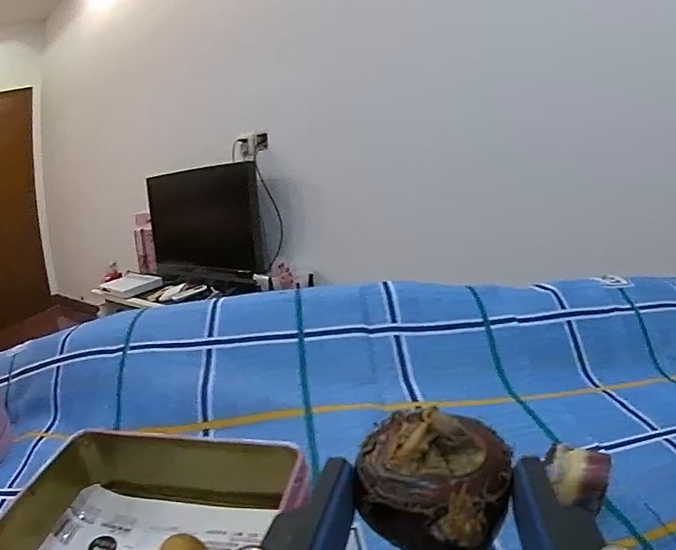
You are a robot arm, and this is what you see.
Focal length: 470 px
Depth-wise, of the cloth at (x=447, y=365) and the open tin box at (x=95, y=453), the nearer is the open tin box.
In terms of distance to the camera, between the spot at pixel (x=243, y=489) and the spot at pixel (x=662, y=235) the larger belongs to the spot at pixel (x=662, y=235).
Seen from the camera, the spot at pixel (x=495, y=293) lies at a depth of 40.2 centimetres.
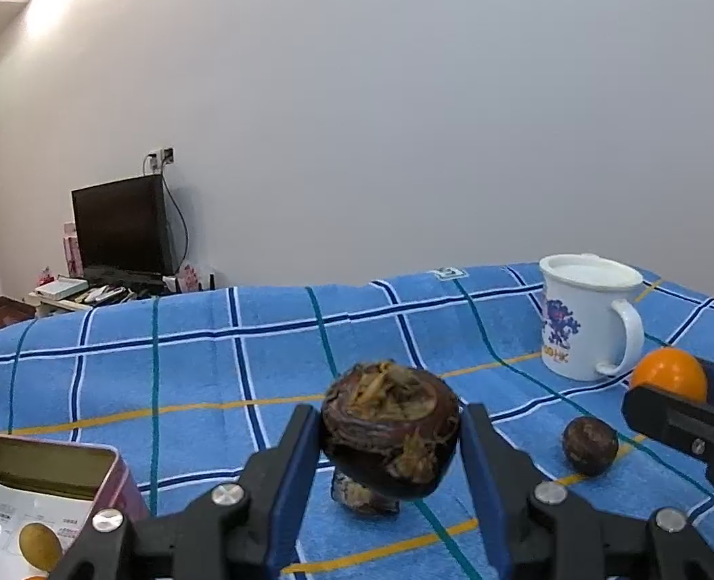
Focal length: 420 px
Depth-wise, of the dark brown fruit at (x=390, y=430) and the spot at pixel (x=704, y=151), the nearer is the dark brown fruit at (x=390, y=430).
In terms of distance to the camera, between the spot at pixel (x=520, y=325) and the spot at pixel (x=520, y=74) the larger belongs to the spot at pixel (x=520, y=74).
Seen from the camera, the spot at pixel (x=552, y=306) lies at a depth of 33.0 centimetres.
